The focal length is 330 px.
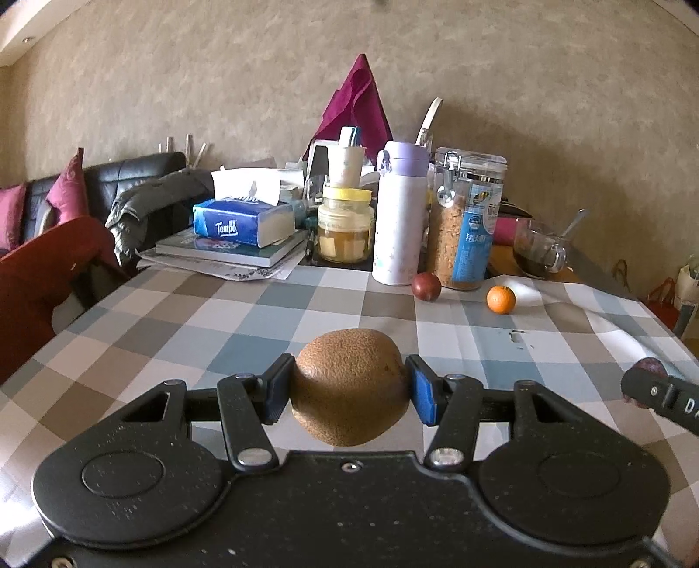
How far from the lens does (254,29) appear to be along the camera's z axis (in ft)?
3.985

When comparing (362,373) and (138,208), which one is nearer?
(362,373)

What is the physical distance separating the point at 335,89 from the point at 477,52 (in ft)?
2.306

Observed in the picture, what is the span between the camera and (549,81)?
1.132 meters

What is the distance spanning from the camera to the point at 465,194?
1.248 ft

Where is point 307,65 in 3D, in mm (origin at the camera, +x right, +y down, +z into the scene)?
(-213, -1040, 1288)

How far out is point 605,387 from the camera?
0.825 feet

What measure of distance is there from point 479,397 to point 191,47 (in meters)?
2.004

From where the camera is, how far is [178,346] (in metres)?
0.291

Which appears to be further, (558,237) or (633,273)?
(633,273)

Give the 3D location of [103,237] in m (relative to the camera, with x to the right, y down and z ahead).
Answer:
(-0.458, -0.087, 0.466)

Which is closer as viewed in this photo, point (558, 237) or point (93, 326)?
point (93, 326)

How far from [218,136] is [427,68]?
3.599ft

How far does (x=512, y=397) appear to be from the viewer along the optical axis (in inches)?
3.44

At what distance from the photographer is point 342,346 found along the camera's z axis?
0.130 metres

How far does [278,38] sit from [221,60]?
327 mm

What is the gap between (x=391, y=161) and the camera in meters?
0.382

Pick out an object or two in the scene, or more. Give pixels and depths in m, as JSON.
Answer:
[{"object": "tissue box", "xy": [242, 222], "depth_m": 0.485}, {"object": "brown kiwi", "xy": [349, 385], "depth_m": 0.120}, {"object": "small red fruit", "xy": [426, 286], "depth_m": 0.395}, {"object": "cereal jar", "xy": [468, 218], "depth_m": 0.392}, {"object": "white flask", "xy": [399, 214], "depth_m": 0.406}, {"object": "small orange", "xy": [500, 298], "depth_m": 0.379}]
